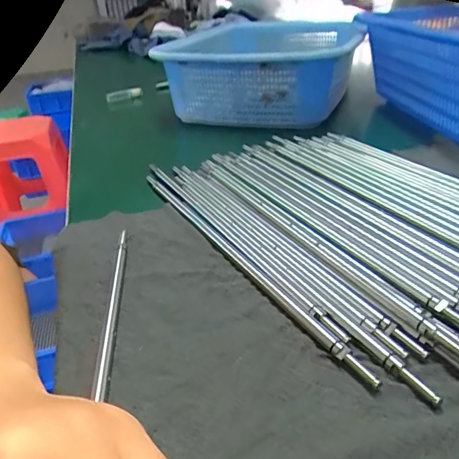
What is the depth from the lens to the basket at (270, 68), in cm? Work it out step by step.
Edge pixels: (149, 57), (353, 57)
Real span parallel to the image plane ≈ 27.5 cm
Apparent span = 353 - 149 = 204 px
Focal length ≈ 430 px
Distance = focal length * real span / apparent span = 430 * 27.5 / 204 = 58.0 cm
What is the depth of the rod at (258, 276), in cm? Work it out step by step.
Edge pixels: (146, 178), (380, 386)
Real span parallel to the image plane ≈ 20.5 cm
Apparent span = sqrt((380 - 146)^2 + (386 - 178)^2) = 313 px
Distance = focal length * real span / apparent span = 430 * 20.5 / 313 = 28.2 cm
